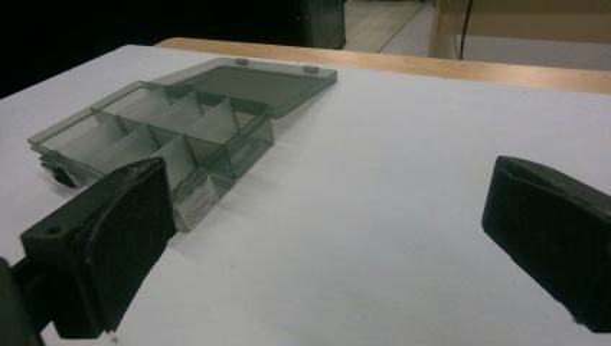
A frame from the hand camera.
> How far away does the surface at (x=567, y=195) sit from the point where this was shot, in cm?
6.6
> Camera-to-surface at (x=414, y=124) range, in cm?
30.3
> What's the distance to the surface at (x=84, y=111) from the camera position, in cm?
32.5
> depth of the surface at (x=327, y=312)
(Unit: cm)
18.0
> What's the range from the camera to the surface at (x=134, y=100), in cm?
34.9
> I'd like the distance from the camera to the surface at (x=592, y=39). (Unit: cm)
107.3
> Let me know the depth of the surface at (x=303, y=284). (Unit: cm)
19.4
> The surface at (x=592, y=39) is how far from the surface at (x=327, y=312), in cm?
142.9
